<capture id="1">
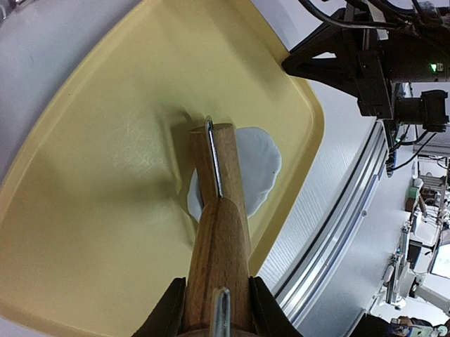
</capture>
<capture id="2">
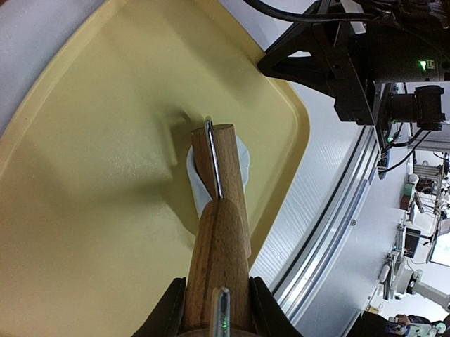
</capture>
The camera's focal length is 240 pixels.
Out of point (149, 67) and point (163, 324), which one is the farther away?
Point (149, 67)

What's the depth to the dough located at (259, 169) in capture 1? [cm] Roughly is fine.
18cm

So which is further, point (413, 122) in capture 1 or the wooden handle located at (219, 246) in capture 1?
Point (413, 122) in capture 1

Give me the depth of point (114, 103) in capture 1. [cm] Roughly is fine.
14cm

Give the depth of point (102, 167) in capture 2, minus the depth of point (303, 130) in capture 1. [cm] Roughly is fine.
-11cm

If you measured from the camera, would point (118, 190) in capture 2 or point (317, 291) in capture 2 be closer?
Point (118, 190) in capture 2

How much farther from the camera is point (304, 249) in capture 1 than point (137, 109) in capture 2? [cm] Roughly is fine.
14cm

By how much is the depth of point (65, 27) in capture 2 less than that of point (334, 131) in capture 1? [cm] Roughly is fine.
19cm

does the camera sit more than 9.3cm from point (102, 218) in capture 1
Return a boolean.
True

